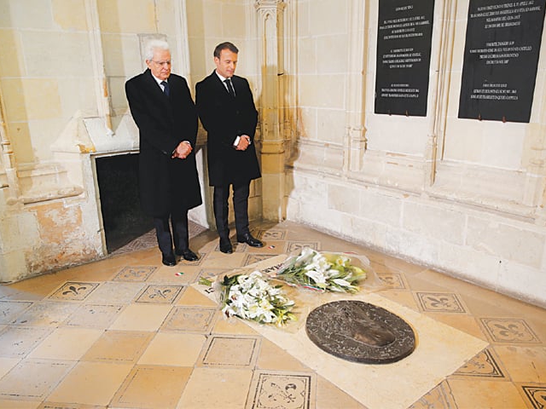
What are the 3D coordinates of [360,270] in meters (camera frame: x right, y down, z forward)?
(0.66, 0.50, 3.29)

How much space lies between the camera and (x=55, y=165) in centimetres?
361

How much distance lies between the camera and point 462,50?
314 cm

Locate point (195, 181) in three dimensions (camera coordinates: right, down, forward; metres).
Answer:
(-0.64, -0.19, 3.64)

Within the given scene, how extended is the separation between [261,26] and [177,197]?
197 cm

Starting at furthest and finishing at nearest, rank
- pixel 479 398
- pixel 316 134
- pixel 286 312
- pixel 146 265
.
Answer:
pixel 316 134 > pixel 146 265 > pixel 286 312 > pixel 479 398

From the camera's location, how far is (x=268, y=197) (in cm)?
472

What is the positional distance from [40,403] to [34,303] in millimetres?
1167

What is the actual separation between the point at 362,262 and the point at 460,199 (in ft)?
2.88

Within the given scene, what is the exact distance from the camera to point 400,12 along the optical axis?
348cm

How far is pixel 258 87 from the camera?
14.8 ft

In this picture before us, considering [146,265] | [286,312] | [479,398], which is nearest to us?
[479,398]

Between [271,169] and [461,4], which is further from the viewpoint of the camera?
[271,169]

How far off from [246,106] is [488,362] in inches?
102

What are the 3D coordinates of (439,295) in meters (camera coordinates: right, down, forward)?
(1.18, 0.64, 3.07)

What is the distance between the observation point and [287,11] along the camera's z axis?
4.31 meters

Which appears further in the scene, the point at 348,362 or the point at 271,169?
the point at 271,169

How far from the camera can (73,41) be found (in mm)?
3457

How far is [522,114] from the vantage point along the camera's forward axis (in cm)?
288

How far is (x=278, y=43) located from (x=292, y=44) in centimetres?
15

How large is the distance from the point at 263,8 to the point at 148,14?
1110 mm

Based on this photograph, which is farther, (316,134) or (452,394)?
(316,134)

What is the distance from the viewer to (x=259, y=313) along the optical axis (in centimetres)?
272
